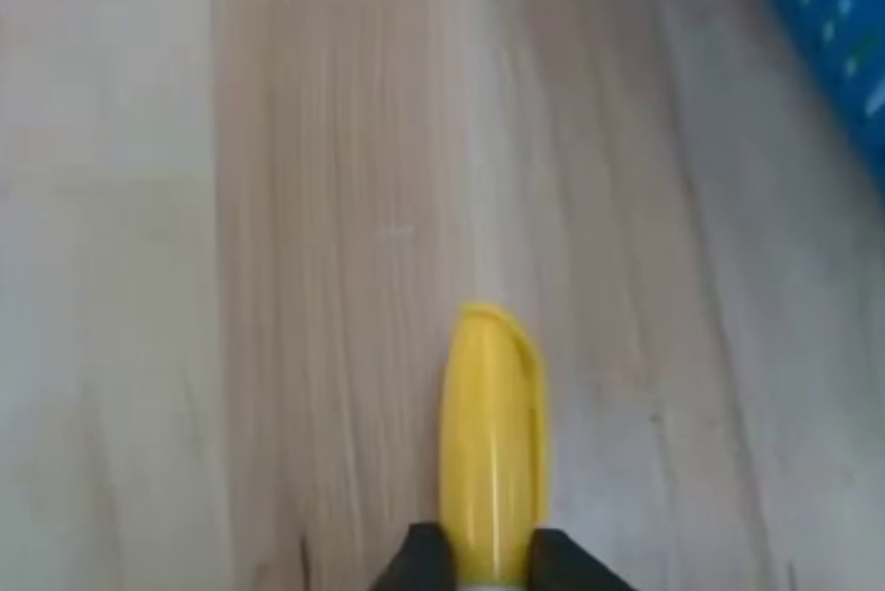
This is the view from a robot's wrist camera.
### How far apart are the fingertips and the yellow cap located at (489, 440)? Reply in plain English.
It measures 0.016 meters.

